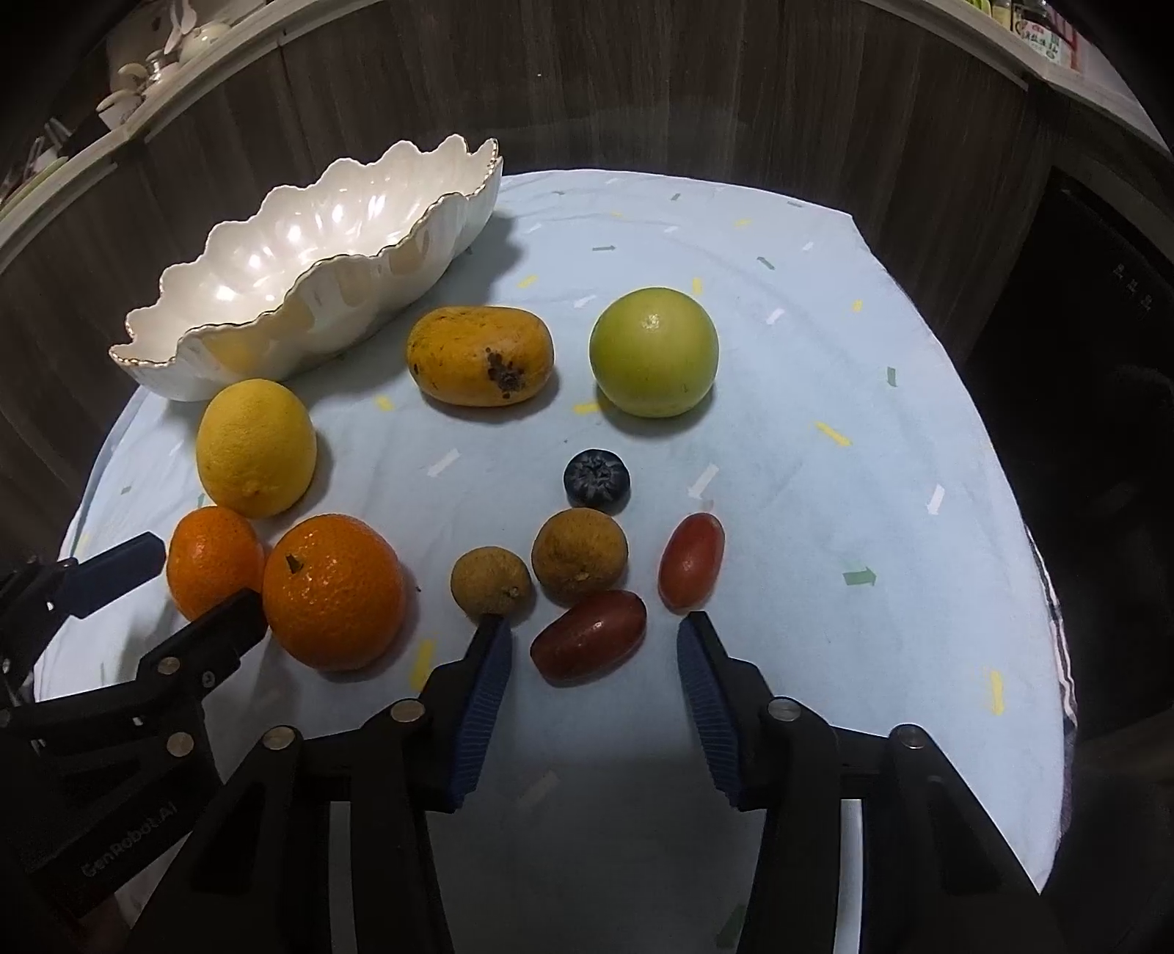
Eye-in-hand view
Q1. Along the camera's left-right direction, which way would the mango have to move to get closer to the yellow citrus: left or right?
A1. left

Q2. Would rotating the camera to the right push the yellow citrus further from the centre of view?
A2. yes

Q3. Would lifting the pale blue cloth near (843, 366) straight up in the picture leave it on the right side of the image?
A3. yes

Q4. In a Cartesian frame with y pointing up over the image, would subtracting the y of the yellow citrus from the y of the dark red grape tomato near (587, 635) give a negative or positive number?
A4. negative

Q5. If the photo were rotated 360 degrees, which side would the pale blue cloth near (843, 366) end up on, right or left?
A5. right

